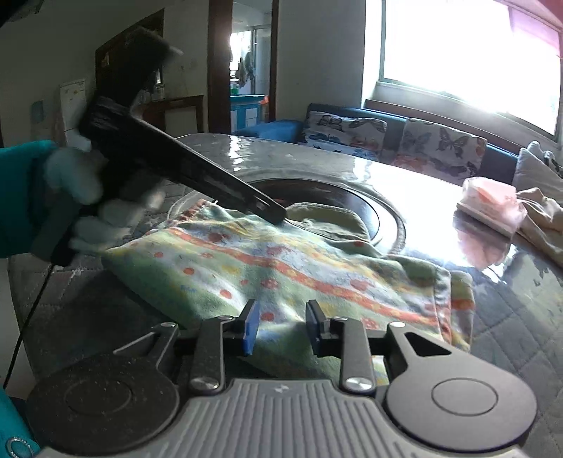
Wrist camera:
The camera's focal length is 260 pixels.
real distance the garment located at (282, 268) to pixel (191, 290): 7 centimetres
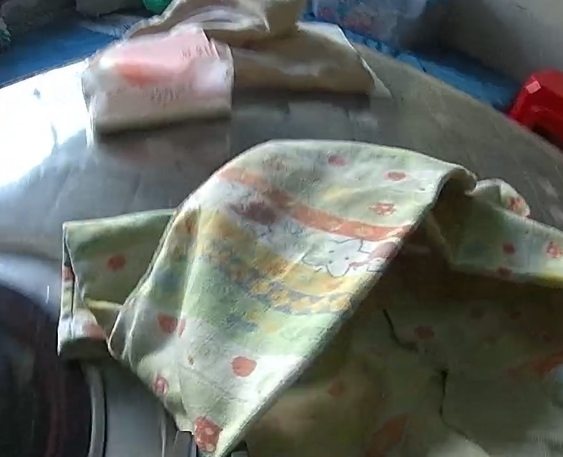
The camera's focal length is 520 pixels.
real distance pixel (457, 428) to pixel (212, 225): 14 centimetres
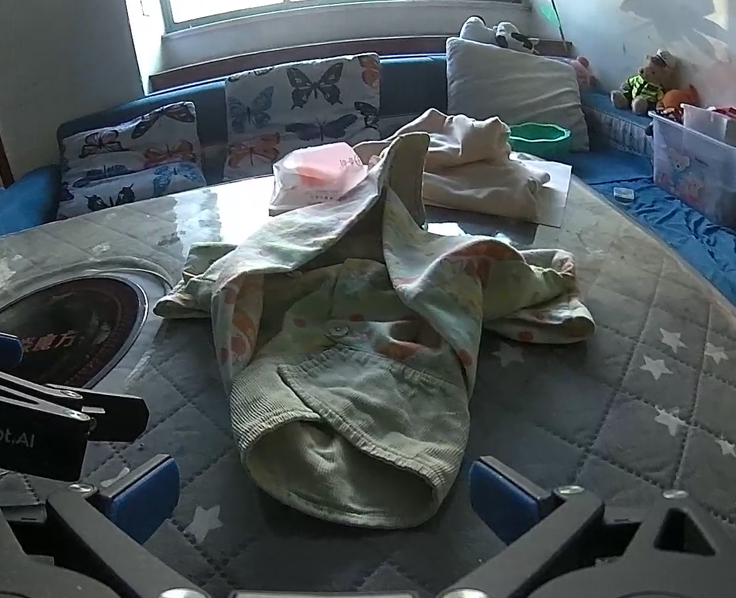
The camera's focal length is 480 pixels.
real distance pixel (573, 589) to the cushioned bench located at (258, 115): 197 centimetres
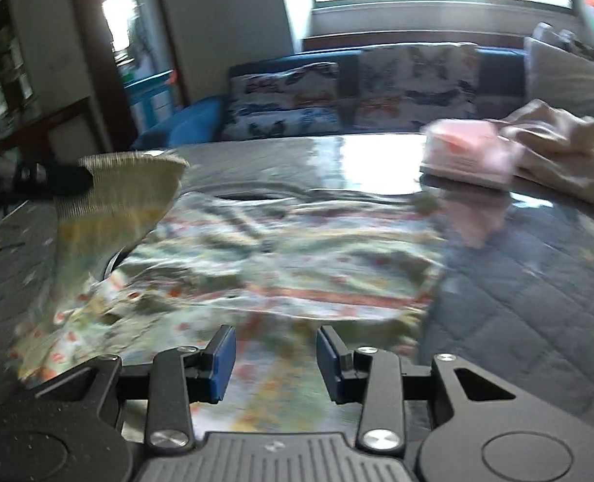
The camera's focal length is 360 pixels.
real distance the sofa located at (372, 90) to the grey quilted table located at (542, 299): 173 centimetres
